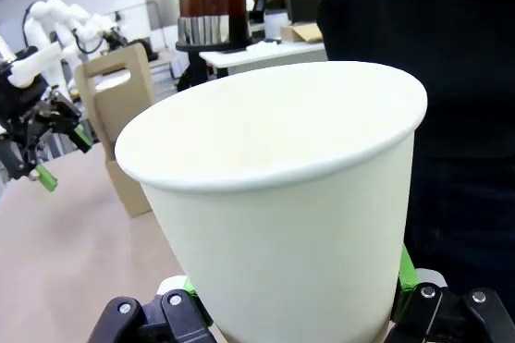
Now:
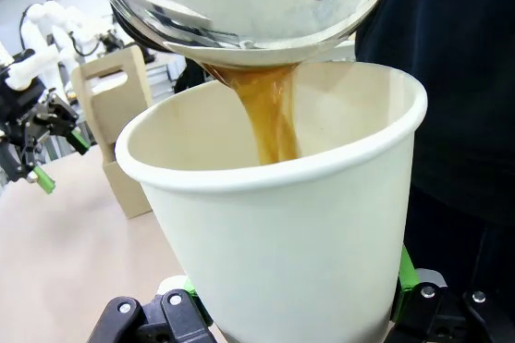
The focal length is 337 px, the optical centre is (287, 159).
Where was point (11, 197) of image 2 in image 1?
[12, 195]
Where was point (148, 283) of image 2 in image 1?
[150, 281]
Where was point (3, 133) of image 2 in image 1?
[5, 130]
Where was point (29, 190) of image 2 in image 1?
[30, 188]
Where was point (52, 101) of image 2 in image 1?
[54, 98]
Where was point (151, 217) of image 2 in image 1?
[152, 216]
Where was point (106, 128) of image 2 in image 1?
[109, 125]
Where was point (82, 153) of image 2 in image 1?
[85, 151]
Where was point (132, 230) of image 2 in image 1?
[135, 229]
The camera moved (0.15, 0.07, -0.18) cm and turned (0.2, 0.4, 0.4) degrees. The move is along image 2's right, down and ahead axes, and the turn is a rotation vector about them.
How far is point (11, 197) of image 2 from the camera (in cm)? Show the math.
Match in image 1: (12, 195)
Lens distortion: too large to triangulate
Depth by eye ≈ 57.2 cm
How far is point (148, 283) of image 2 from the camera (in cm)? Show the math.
Match in image 1: (150, 281)
Lens distortion: too large to triangulate
Depth by eye ≈ 33.2 cm
